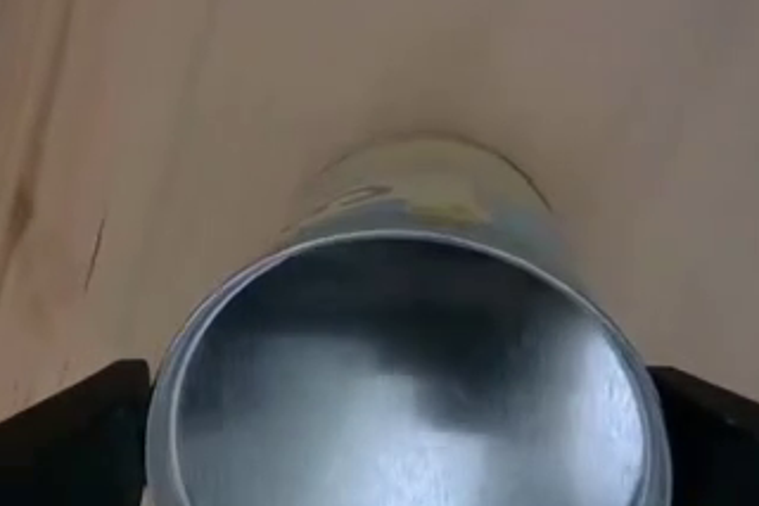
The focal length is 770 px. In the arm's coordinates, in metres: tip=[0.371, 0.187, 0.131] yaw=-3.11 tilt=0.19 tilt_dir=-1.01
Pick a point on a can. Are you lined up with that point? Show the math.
Can: at (404, 450)
Where the gripper would land: (412, 408)
Offset right in the picture ≈ 0.000 m
Offset up in the picture ≈ -0.003 m
Picture right, in the arm's axes = (cos(yaw), sin(yaw)) = (cos(-3.11), sin(-3.11)) = (-1.000, -0.032)
Picture up, in the arm's axes = (-sin(yaw), cos(yaw)) = (0.032, -1.000)
Move = offset right × picture right + offset up × picture up = 0.000 × (-1.000, -0.032) + (-0.003) × (0.032, -1.000) = (0.000, 0.003) m
Target = tip + move = (0.371, 0.187) + (0.000, 0.003) = (0.371, 0.190) m
Length of the move = √(0.000² + 0.003²) = 0.003 m
Lined up (within 0.02 m)? 0.003 < 0.02, so yes
